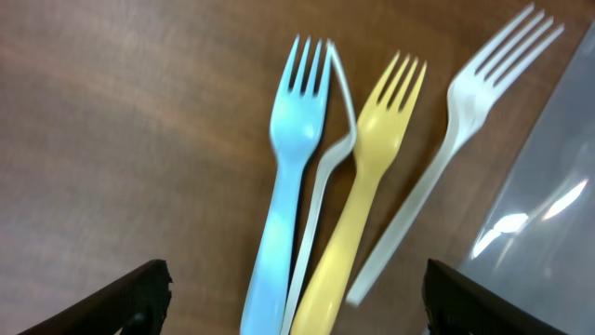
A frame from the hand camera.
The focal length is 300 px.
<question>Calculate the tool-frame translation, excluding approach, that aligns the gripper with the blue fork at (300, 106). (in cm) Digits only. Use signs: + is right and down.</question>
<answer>+0.2, -3.5</answer>
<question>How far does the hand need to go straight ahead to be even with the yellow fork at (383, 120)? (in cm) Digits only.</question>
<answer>7.7</answer>
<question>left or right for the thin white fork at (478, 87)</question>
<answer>right</answer>
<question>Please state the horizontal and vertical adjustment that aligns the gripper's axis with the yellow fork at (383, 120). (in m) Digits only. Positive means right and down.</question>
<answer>+0.044, -0.027</answer>
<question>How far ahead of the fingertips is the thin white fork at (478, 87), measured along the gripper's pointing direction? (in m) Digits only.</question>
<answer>0.088</answer>
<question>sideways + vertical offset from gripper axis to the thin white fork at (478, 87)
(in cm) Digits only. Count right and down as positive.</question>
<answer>+9.5, -4.1</answer>
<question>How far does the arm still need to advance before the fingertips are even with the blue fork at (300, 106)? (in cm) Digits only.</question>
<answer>7.2</answer>
